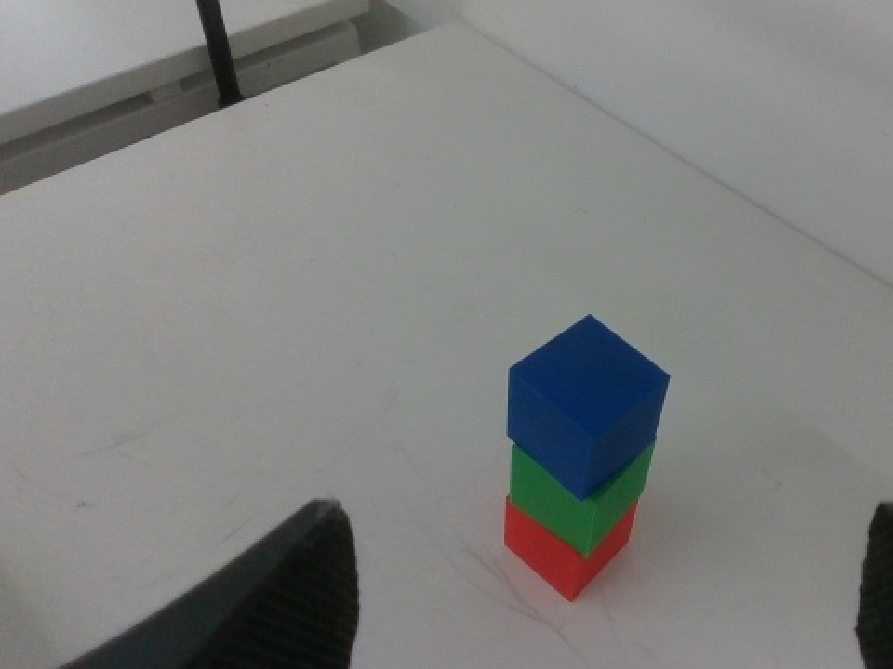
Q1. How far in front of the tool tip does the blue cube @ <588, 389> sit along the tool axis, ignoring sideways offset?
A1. ~21.7cm

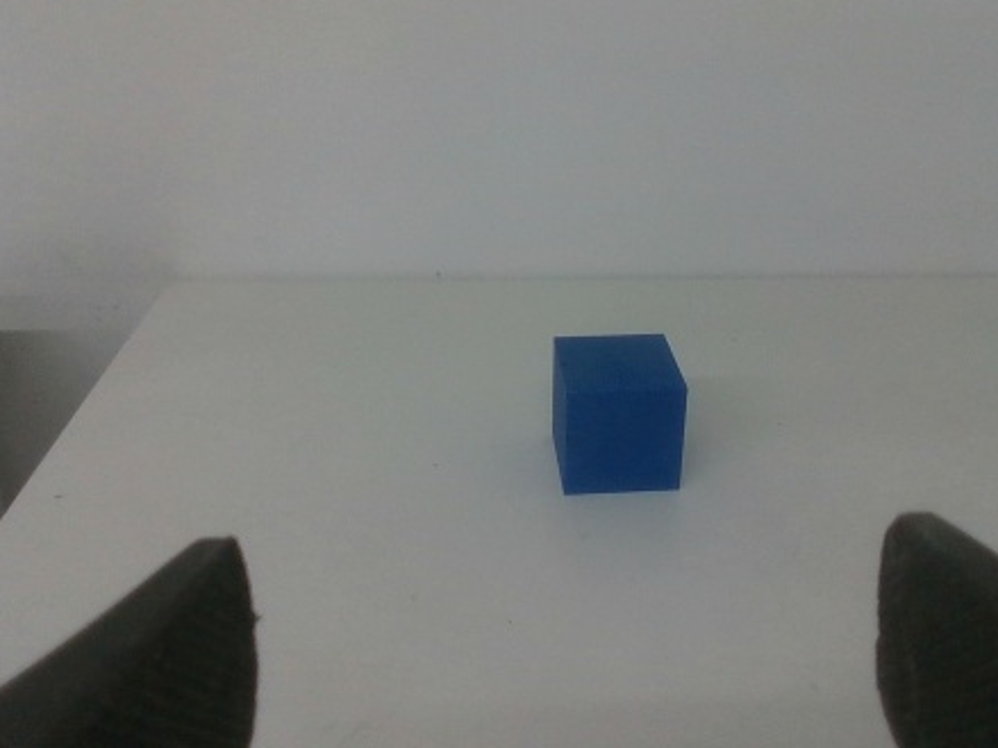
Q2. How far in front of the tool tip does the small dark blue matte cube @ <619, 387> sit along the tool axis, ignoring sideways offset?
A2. ~27.5cm

